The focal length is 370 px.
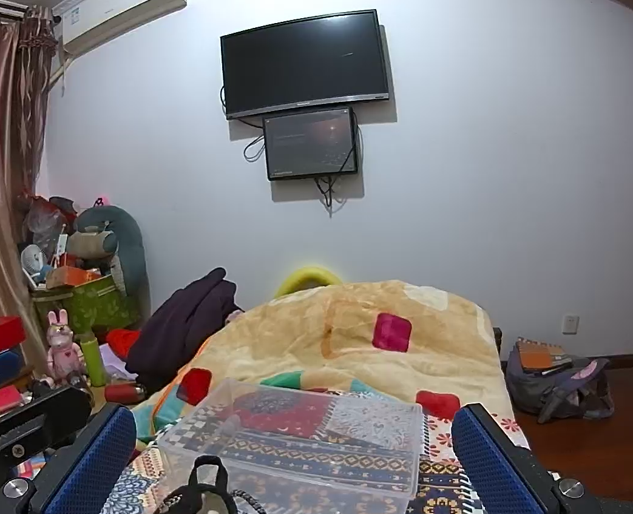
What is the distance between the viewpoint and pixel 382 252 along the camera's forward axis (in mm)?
1657

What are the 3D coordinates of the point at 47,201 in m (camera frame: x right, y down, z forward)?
(-1.543, -0.378, 1.757)

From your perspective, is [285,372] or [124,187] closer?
[285,372]

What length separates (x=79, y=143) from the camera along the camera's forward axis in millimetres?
1868

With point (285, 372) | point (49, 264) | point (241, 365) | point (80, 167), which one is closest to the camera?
point (285, 372)

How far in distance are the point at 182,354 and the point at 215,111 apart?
1.24 metres

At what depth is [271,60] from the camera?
1.51 meters

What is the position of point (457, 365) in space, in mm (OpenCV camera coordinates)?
(311, 226, 752)

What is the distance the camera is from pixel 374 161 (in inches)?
62.49

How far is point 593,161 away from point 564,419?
114.4 centimetres

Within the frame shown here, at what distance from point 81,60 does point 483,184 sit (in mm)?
2360

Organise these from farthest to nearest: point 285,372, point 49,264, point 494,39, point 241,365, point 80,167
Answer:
point 80,167, point 49,264, point 494,39, point 241,365, point 285,372

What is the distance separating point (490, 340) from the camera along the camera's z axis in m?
0.83

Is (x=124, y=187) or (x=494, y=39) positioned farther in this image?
(x=124, y=187)

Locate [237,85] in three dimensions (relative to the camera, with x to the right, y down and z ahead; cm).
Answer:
(-34.3, -78.9, 156.1)

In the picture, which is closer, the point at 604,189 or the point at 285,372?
the point at 285,372

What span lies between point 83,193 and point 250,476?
2.18m

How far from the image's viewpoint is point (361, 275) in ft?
5.57

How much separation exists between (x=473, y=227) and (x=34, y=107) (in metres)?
2.55

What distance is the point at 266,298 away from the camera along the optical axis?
181.7 centimetres

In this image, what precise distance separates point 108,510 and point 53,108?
251.0 cm

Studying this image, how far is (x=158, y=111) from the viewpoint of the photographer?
5.700ft

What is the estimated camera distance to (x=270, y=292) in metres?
1.80
